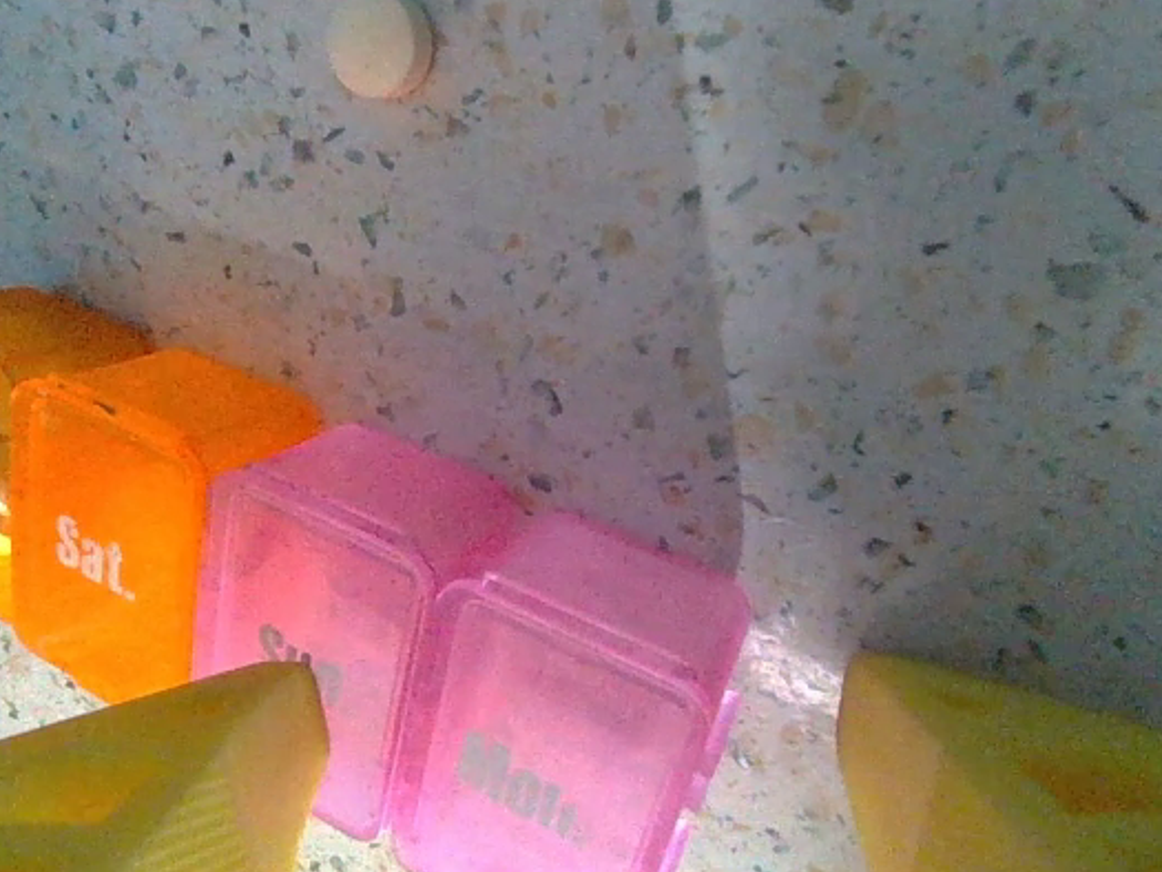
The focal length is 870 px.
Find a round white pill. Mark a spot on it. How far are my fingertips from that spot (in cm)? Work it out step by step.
Where the fingertips would meet: pixel (576, 700), depth ≈ 9.3 cm
Round white pill: pixel (379, 32), depth ≈ 9.1 cm
Forward = object depth − fingertip depth = 9.1 − 9.3 = -0.2 cm
Right of the fingertips ≈ -2.1 cm
Down from the fingertips ≈ -7.1 cm
Total distance = √(forward² + right² + down²) = √((-0.2)² + (-2.1)² + (-7.1)²) = 7.4 cm
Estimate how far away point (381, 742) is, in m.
0.091
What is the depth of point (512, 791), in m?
0.086
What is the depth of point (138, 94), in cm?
11.1
